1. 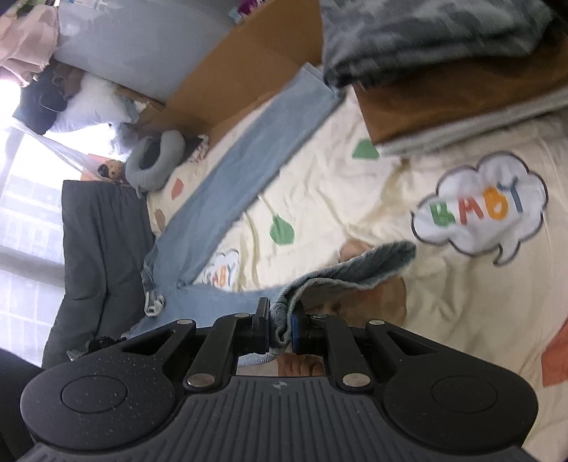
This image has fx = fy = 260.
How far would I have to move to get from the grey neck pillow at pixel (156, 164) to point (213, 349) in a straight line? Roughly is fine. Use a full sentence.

From the grey neck pillow at pixel (156, 164) to point (213, 349) it is 38 inches.

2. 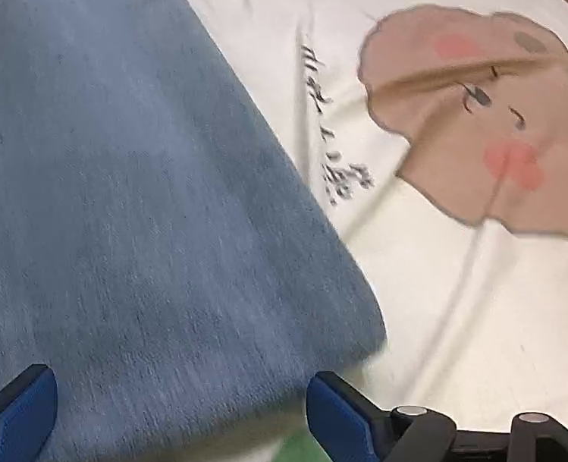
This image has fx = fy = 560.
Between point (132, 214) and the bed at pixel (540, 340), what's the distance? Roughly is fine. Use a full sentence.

As the crow flies, point (132, 214) to the bed at pixel (540, 340) is 6 inches.

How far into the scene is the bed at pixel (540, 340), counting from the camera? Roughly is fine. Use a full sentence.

The bed at pixel (540, 340) lies at roughly 8 inches from the camera.

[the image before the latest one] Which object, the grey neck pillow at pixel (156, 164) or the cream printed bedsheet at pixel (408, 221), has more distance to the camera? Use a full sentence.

Looking at the grey neck pillow at pixel (156, 164) and the cream printed bedsheet at pixel (408, 221), the one further back is the grey neck pillow.

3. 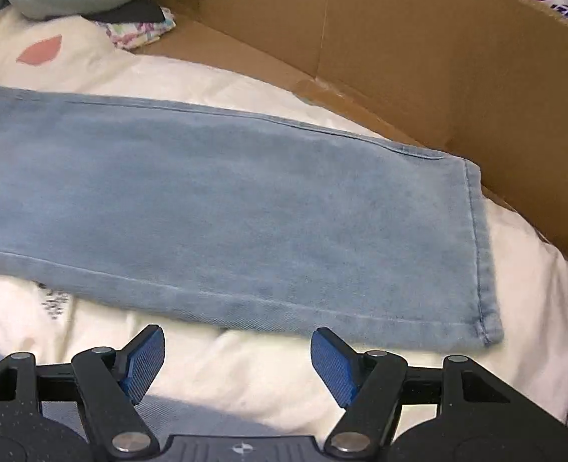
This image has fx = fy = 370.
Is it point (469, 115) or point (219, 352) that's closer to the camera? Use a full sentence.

Checking point (469, 115) against point (219, 352), the one with less depth is point (219, 352).

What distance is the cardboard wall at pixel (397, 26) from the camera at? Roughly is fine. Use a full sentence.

The cardboard wall at pixel (397, 26) appears at a camera distance of 13 inches.

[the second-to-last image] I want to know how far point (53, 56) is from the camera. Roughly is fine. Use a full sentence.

Seen from the camera, point (53, 56) lies at a depth of 9 inches.

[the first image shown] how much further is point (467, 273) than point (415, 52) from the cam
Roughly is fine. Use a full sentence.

With point (415, 52) set to zero depth, point (467, 273) sits at 3 inches.

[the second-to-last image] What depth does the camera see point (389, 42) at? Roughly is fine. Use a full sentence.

Measured from the camera, point (389, 42) is 12 inches away.

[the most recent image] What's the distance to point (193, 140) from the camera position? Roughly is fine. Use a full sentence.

The camera is separated from point (193, 140) by 14 inches.

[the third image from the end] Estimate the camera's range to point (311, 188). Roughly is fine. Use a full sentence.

The camera is separated from point (311, 188) by 17 inches.

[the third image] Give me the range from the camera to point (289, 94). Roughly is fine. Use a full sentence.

The camera sees point (289, 94) at a depth of 17 inches.

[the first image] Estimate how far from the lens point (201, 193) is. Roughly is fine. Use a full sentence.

From where the picture was taken, point (201, 193) is about 30 inches away.

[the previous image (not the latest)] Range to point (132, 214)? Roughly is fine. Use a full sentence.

The estimated depth of point (132, 214) from the camera is 7 inches.

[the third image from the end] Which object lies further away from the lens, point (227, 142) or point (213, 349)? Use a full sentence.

Of point (227, 142) and point (213, 349), the more distant from the viewpoint is point (227, 142).

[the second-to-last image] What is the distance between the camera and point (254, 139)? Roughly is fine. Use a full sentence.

Along the camera's viewing axis, point (254, 139) is 8 inches out.

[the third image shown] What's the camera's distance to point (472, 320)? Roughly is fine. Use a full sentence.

Point (472, 320) lies at roughly 10 inches from the camera.

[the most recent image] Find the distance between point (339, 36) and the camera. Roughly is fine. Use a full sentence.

As far as I can tell, point (339, 36) is 16 inches from the camera.

